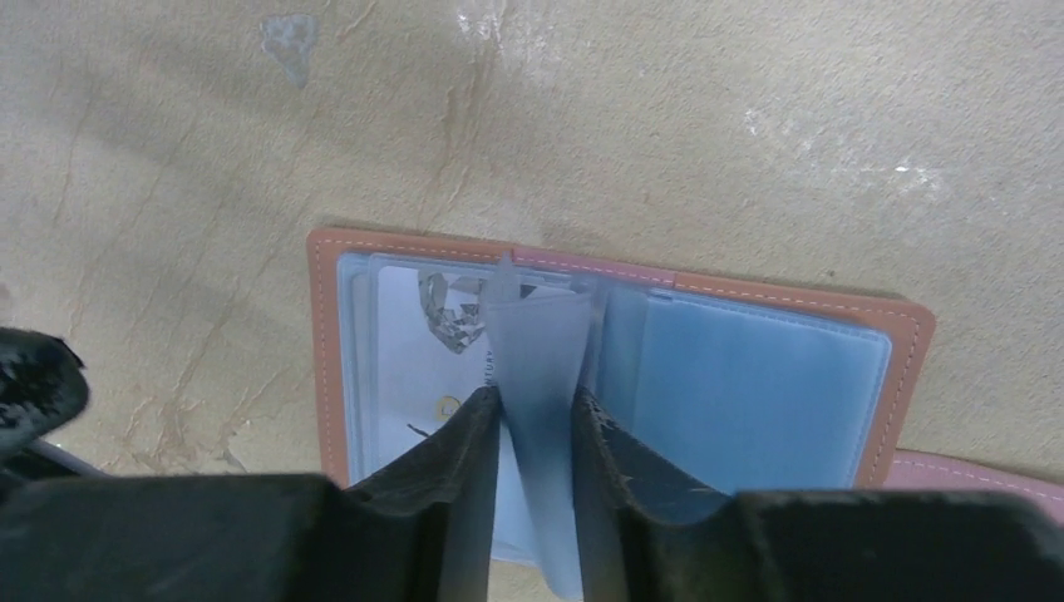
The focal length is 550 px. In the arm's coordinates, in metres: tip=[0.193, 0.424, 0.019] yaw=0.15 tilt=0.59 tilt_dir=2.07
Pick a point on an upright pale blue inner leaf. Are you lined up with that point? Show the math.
Upright pale blue inner leaf: at (540, 339)
Where the gripper would land: (535, 404)
Error right in the picture ≈ 0.003 m
Error up in the picture ≈ 0.023 m
Picture right, in the arm's axes = (cos(yaw), sin(yaw)) = (cos(0.15), sin(0.15)) = (0.989, 0.149)
Picture up, in the arm's axes = (-sin(yaw), cos(yaw)) = (-0.149, 0.989)
Move = error right · picture right + error up · picture up = 0.003 · (0.989, 0.149) + 0.023 · (-0.149, 0.989) = (0.000, 0.023) m
Target = tip + move = (0.193, 0.424) + (0.000, 0.023) = (0.193, 0.447) m
Length of the move = √(0.000² + 0.023²) = 0.023 m
Lined up (within 0.02 m)? 0.023 ≥ 0.02, so no
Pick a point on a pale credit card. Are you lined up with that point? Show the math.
Pale credit card: at (414, 364)
Where the gripper would land: (535, 404)
Error right in the picture ≈ -0.035 m
Error up in the picture ≈ 0.008 m
Picture right, in the arm's axes = (cos(yaw), sin(yaw)) = (cos(0.15), sin(0.15)) = (0.989, 0.149)
Picture up, in the arm's axes = (-sin(yaw), cos(yaw)) = (-0.149, 0.989)
Move = error right · picture right + error up · picture up = -0.035 · (0.989, 0.149) + 0.008 · (-0.149, 0.989) = (-0.036, 0.003) m
Target = tip + move = (0.193, 0.424) + (-0.036, 0.003) = (0.157, 0.427) m
Length of the move = √((-0.036)² + 0.003²) = 0.036 m
Lined up (within 0.02 m)? 0.036 ≥ 0.02, so no
